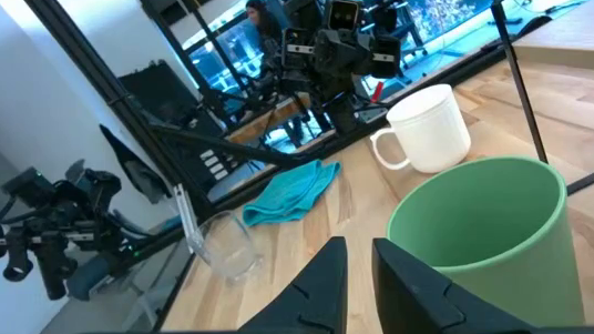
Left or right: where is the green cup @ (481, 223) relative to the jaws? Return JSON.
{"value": "right"}
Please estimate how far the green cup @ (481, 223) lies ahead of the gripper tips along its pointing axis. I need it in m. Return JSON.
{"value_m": 0.087}
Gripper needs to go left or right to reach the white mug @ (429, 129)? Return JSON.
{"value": "right"}
